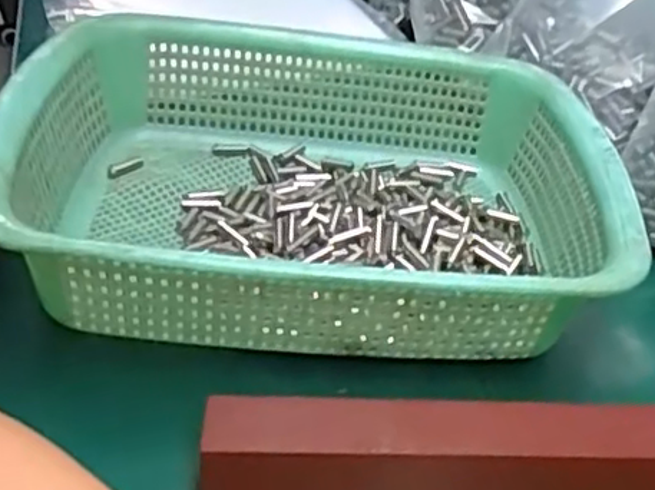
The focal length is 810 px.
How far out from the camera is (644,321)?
480 millimetres

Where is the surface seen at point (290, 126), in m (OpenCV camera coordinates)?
(-0.023, -0.075, 0.513)

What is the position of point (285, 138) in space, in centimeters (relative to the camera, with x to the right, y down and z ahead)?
(-2.6, -6.8, 51.3)

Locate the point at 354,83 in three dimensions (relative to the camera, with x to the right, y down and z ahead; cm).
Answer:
(1.7, -10.0, 49.9)

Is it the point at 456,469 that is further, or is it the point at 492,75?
the point at 492,75

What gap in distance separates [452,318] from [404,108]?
19.2cm

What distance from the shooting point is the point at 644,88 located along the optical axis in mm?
501

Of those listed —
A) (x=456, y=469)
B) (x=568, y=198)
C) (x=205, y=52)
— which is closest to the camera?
(x=456, y=469)

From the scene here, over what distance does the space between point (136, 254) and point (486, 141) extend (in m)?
0.273

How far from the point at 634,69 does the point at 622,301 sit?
15.3 centimetres

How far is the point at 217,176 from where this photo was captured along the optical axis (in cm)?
48.6

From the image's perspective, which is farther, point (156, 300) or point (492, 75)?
point (492, 75)

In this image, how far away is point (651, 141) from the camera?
46.0 cm

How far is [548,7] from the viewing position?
1.795ft

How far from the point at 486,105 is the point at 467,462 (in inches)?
10.35

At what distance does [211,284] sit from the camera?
1.112ft

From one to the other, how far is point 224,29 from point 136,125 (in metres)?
0.080

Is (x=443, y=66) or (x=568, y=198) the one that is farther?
(x=443, y=66)

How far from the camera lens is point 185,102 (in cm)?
50.3

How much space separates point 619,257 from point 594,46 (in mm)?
217

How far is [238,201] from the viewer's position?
0.470 m

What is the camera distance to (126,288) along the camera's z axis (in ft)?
1.124

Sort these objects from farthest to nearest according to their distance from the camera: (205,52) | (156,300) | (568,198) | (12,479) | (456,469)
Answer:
(205,52) → (568,198) → (156,300) → (456,469) → (12,479)
